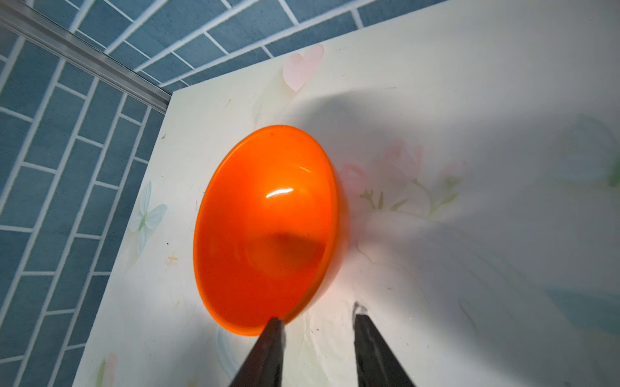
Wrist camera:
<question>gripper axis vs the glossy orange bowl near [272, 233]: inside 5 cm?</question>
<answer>Yes.</answer>
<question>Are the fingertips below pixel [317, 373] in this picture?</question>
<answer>No.</answer>
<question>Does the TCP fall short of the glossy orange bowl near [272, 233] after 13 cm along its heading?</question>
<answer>No.</answer>
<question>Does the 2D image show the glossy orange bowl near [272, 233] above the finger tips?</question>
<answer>Yes.</answer>
